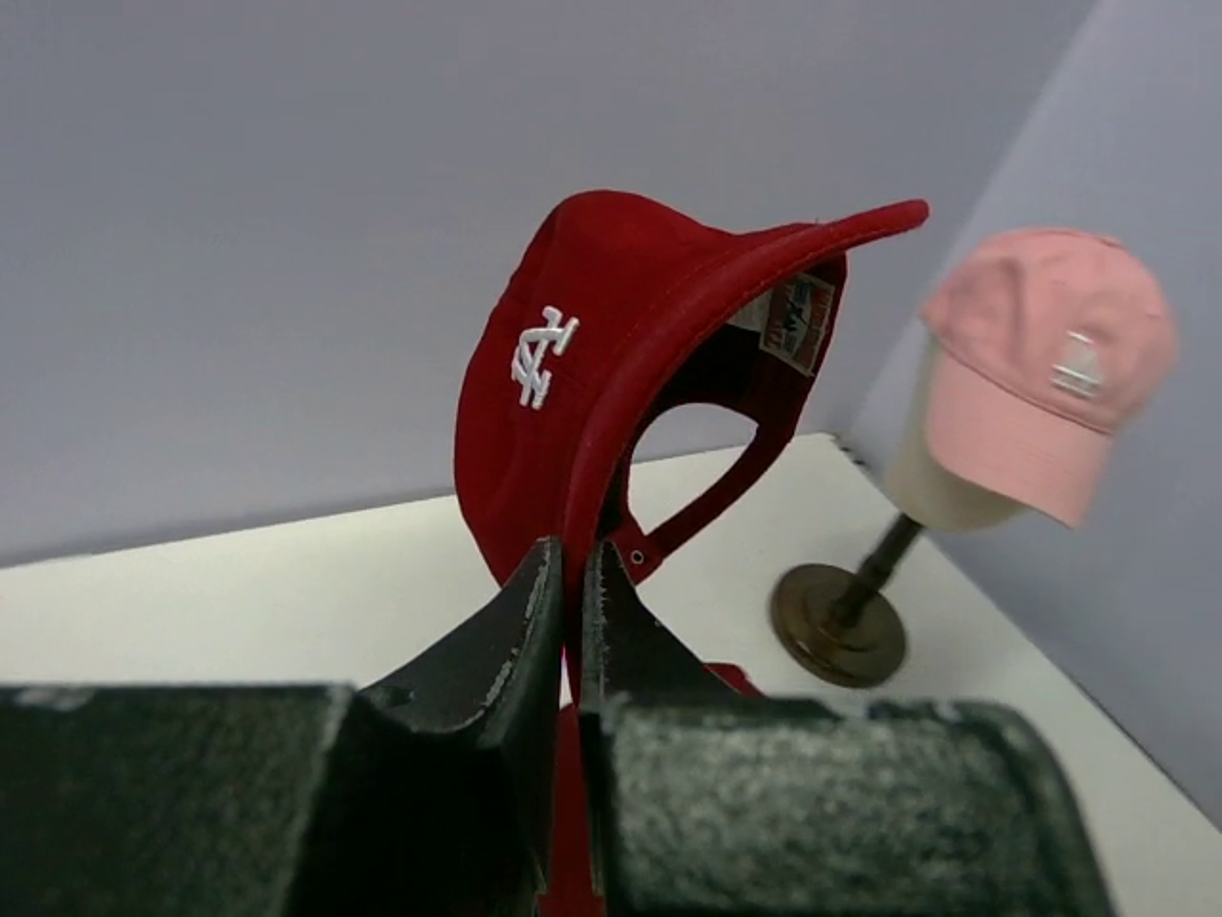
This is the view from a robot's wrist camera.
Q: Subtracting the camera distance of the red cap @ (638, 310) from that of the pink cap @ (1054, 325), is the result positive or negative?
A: positive
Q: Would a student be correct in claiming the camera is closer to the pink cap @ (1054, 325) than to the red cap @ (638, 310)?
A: no
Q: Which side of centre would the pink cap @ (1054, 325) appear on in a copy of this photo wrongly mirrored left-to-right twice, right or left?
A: right
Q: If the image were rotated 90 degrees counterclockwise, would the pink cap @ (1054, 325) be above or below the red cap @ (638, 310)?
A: above
